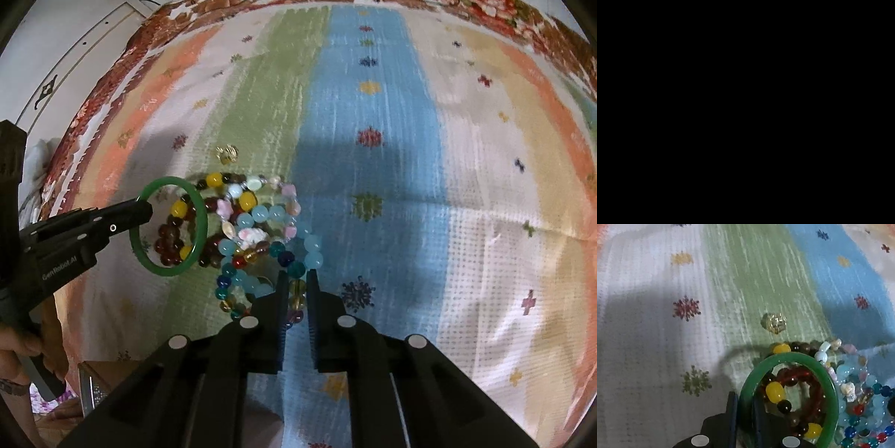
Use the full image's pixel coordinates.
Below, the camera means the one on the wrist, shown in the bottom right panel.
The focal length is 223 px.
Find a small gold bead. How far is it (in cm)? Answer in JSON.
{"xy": [774, 322], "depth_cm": 18.8}
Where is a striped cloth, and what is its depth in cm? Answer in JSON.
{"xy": [632, 359], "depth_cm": 14.5}
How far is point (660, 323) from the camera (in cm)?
16.2
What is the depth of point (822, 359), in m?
0.166
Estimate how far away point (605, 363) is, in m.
0.138
